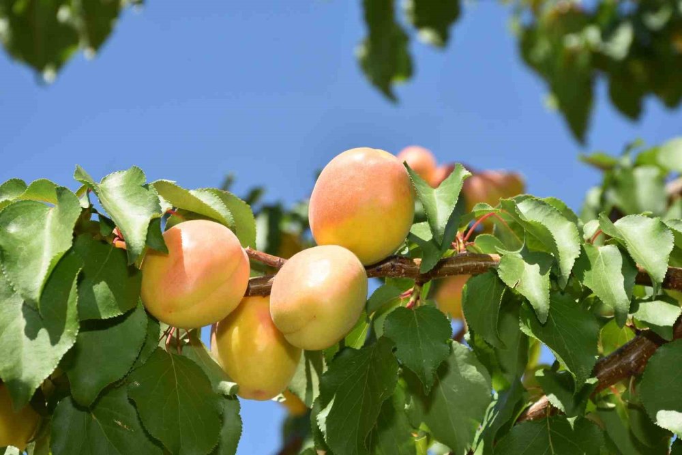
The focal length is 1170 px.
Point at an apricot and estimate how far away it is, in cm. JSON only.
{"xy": [363, 203], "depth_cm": 53.5}
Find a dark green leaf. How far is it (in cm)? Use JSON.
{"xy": [104, 354], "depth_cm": 49.9}
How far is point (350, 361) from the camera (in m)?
0.534
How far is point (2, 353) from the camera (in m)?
0.474
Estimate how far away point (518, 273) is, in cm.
51.2
